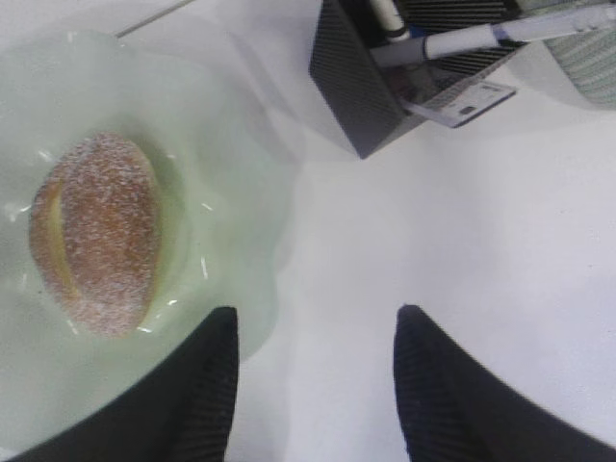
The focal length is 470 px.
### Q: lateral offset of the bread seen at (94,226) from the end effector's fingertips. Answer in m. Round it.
0.11 m to the left

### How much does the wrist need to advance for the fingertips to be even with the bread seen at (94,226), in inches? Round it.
5 in

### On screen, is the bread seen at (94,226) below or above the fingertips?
above

